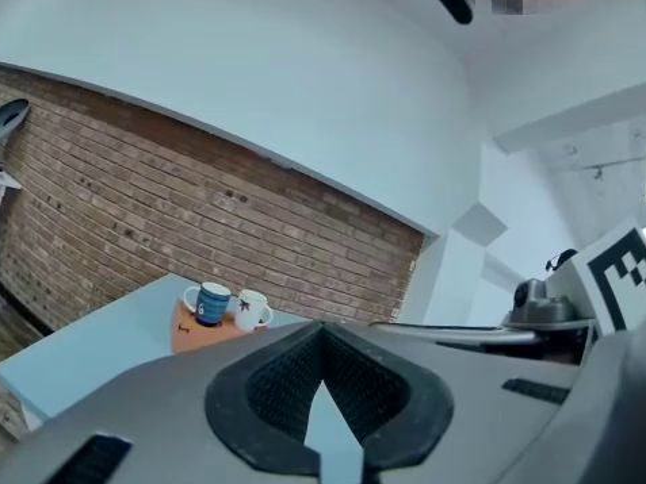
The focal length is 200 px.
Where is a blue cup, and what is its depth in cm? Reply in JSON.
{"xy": [211, 303], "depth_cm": 41.9}
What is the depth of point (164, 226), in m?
0.803
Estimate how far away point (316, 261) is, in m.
1.002
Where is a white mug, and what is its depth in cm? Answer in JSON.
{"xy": [253, 307], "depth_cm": 48.3}
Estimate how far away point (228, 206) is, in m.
0.893
